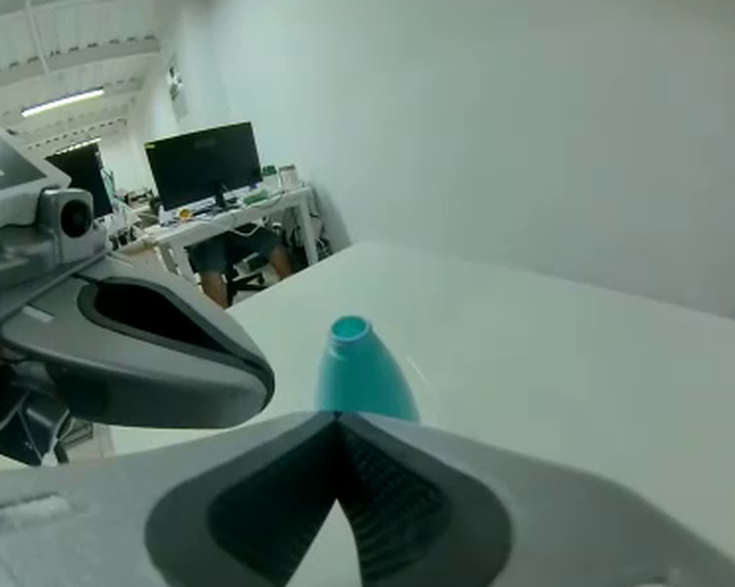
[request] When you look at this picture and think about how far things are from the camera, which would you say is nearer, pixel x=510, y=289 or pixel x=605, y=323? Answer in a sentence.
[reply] Pixel x=605, y=323 is closer to the camera.
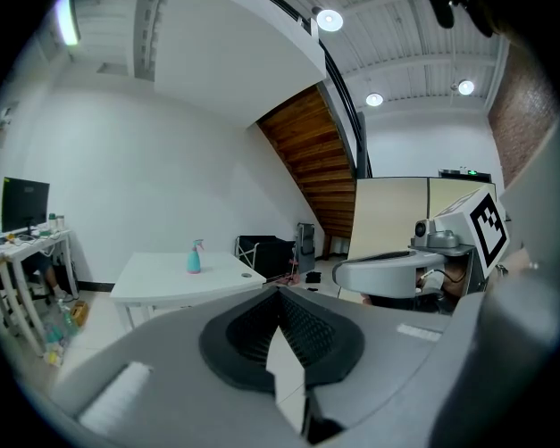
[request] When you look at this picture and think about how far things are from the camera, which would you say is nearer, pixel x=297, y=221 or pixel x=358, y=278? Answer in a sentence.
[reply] Pixel x=358, y=278 is closer to the camera.
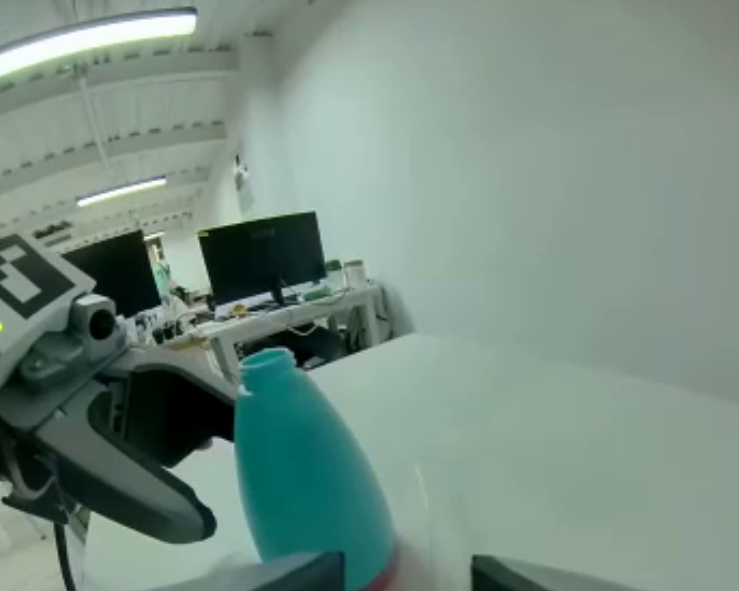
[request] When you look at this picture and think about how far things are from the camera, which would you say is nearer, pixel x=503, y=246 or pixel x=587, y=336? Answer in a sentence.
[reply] Pixel x=587, y=336 is closer to the camera.
